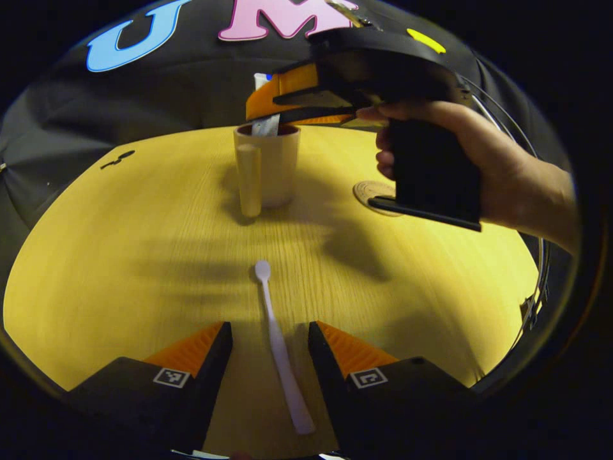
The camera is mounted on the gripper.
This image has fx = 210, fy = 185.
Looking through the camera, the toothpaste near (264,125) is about 18.3 centimetres away.
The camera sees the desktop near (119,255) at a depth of 16.4 centimetres.
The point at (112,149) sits 37.5 centimetres from the camera.
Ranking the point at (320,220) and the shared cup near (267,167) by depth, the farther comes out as the point at (320,220).
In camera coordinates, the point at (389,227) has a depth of 25.8 centimetres.
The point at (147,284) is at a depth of 15.2 centimetres.
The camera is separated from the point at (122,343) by 10.0 centimetres.
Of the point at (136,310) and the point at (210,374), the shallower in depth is the point at (210,374).
